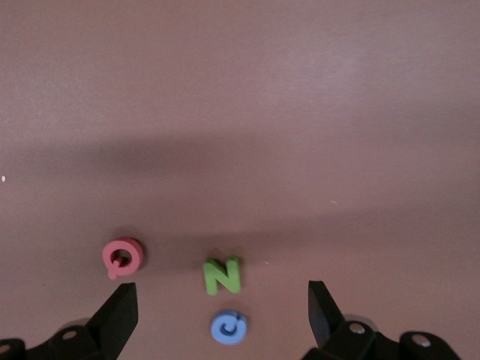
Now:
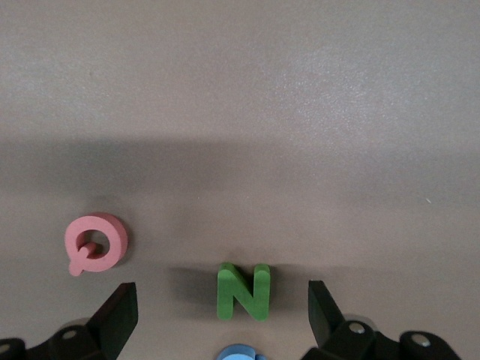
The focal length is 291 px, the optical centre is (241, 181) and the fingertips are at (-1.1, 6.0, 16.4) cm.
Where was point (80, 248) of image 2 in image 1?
[113, 261]
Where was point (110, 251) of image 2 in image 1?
[132, 261]
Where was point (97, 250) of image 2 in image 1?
[124, 261]
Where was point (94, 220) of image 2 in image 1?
[120, 243]
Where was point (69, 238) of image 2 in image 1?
[105, 255]
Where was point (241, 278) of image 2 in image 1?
[219, 267]
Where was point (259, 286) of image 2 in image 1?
[231, 271]
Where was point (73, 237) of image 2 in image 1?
[107, 255]
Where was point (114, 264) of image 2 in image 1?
[136, 269]
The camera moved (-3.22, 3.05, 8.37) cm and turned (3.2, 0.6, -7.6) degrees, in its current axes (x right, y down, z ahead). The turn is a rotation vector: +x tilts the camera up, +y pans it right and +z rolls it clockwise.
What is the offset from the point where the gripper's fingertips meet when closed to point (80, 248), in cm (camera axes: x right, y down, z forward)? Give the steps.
Same point in image 1: (113, 261)
Lens distortion: small
Corrected for the turn = (113, 261) rotated by (-3.2, -0.6, 7.6) degrees = (97, 261)
Shift in x = 97 - 80 = 17 px
Pixels from centre = 97 - 241 = -144 px
Depth = (focal length * move right - pixels from centre * move ahead) / shift = (291 * (-3.22) - (-144) * 8.37) / 17 = (-937.02 - (-1205.28)) / 17 = 268.26 / 17 = 15.8 cm
Right of the camera = (x - centre x) * depth / focal length = (80 - 241) * 15.8 / 291 = -8.7 cm
Down from the camera = (y - centre y) * depth / focal length = (248 - 181) * 15.8 / 291 = 3.6 cm
Offset = (right, down, depth) - fingertips = (-8.7, 3.6, 15.8) - (-1.1, 6.0, 16.4) = (-7.6, -2.4, -0.6) cm
Is that point where the fingertips would close? no
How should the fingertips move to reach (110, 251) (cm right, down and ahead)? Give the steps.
Same point in image 1: (132, 261)
Lens distortion: small
Corrected for the turn = (132, 261) rotated by (-3.2, -0.6, 7.6) degrees = (116, 263)
Shift in y = 263 - 251 = 12 px
Pixels from centre = 263 - 181 = 82 px
Depth = (focal length * move down - pixels from centre * move ahead) / shift = (291 * 3.05 - 82 * 8.37) / 12 = (887.55 - 686.34) / 12 = 201.21 / 12 = 16.8 cm
Right of the camera = (x - centre x) * depth / focal length = (110 - 241) * 16.8 / 291 = -7.6 cm
Down from the camera = (y - centre y) * depth / focal length = (251 - 181) * 16.8 / 291 = 4.0 cm
Offset = (right, down, depth) - fingertips = (-7.6, 4.0, 16.8) - (-1.1, 6.0, 16.4) = (-6.5, -2.0, 0.4) cm
Is that point where the fingertips would close? no
